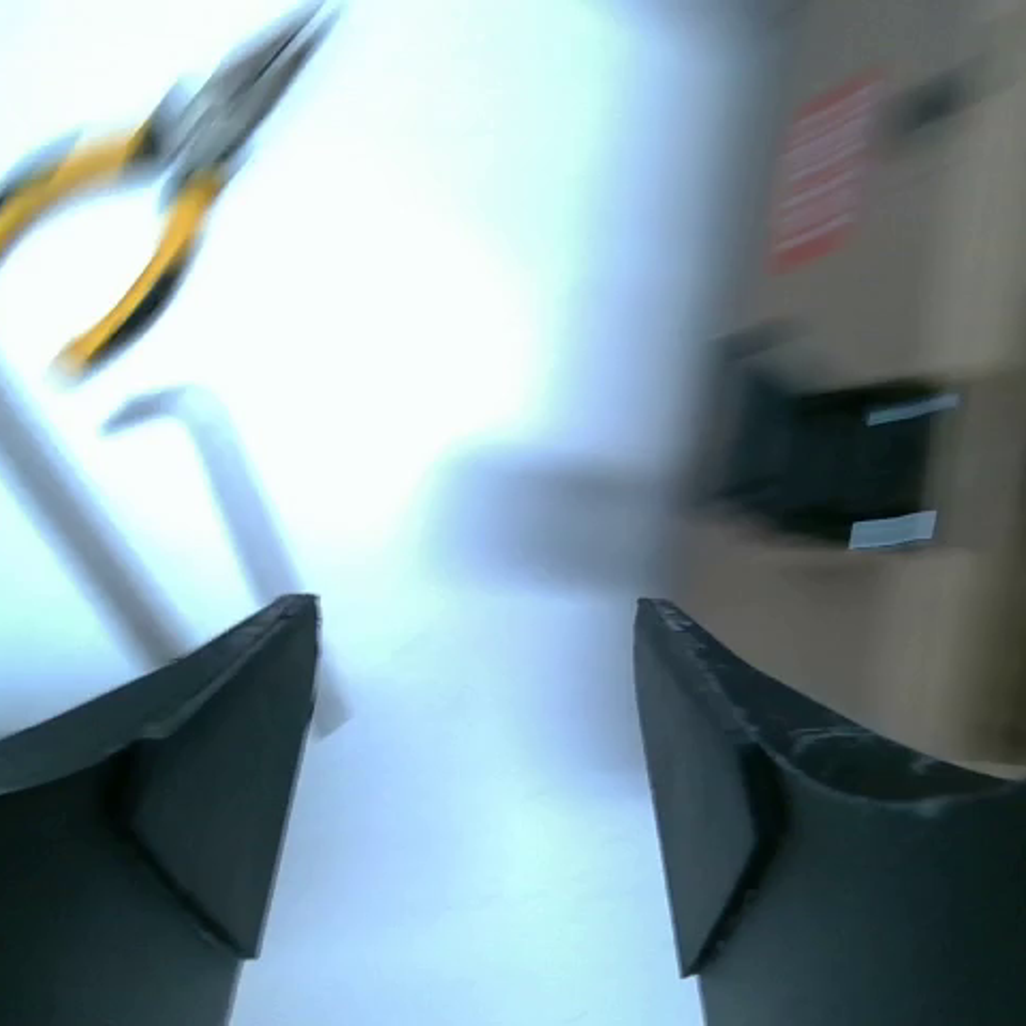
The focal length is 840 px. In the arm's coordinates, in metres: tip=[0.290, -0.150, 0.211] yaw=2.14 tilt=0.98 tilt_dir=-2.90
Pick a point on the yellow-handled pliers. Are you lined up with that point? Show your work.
Yellow-handled pliers: at (189, 140)
Going straight down, the gripper lands at: (280, 575)
Error right in the image ≈ -0.035 m
Error up in the image ≈ 0.162 m
Image right, in the arm's axes = (cos(yaw), sin(yaw)) = (cos(2.14), sin(2.14)) = (-0.539, 0.842)
Image up, in the arm's axes = (-sin(yaw), cos(yaw)) = (-0.842, -0.539)
Move = error right × image right + error up × image up = -0.035 × (-0.539, 0.842) + 0.162 × (-0.842, -0.539) = (-0.118, -0.117) m
Target = tip + move = (0.290, -0.150) + (-0.118, -0.117) = (0.172, -0.267) m
Length of the move = √((-0.118)² + (-0.117)²) = 0.166 m
Lined up (within 0.02 m)? 0.166 ≥ 0.02, so no
